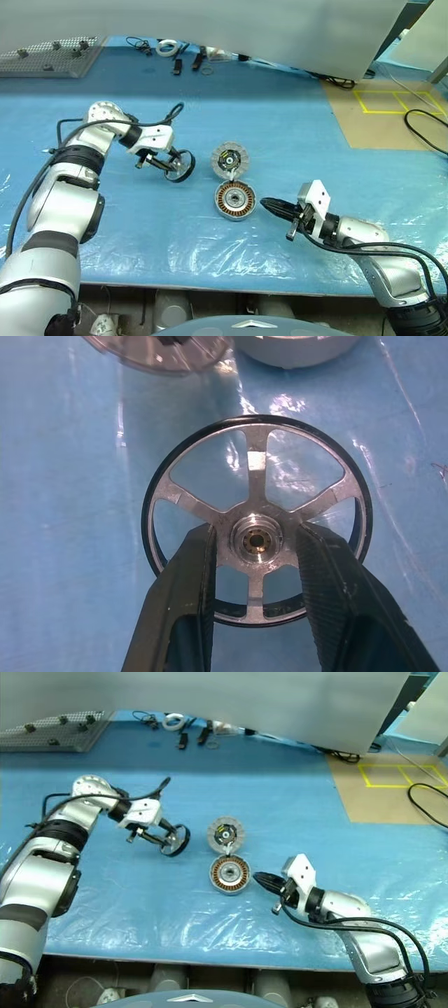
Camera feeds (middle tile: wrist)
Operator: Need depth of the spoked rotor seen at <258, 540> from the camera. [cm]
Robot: 10 centimeters
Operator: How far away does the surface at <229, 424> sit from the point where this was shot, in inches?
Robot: 4 inches
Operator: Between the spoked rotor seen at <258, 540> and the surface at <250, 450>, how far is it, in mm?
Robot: 32 millimeters
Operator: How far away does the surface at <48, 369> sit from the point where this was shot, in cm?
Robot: 22 centimeters
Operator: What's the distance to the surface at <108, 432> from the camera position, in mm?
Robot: 193 millimeters
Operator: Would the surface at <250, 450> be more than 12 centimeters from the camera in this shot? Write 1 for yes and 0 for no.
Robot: 0
